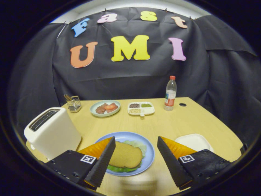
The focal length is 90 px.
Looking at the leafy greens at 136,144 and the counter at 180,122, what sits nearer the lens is the leafy greens.
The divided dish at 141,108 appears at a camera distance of 535 mm.
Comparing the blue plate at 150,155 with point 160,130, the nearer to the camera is the blue plate at 150,155.
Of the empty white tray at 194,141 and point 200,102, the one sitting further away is point 200,102.
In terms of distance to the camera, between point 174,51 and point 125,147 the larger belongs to point 174,51.
